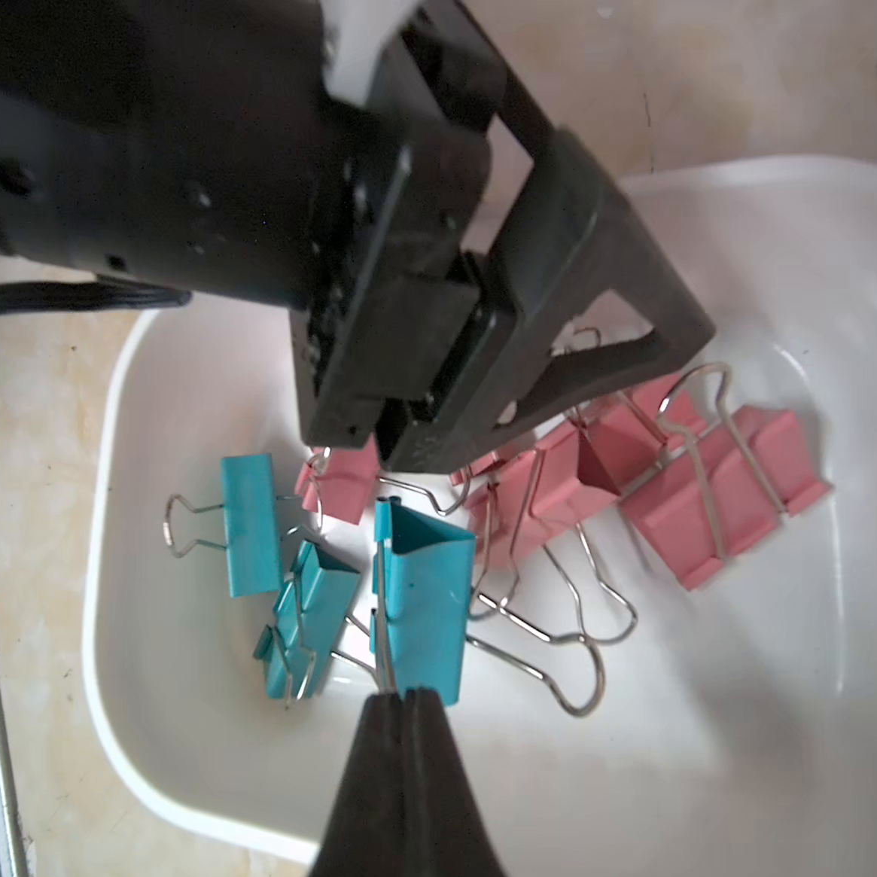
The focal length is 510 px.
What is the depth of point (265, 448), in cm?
21.6
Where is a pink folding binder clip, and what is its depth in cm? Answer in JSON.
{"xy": [705, 510], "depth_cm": 15.2}
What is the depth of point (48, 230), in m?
0.088
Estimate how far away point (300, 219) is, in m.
0.094
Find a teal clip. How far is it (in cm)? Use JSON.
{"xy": [314, 604], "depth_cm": 18.7}
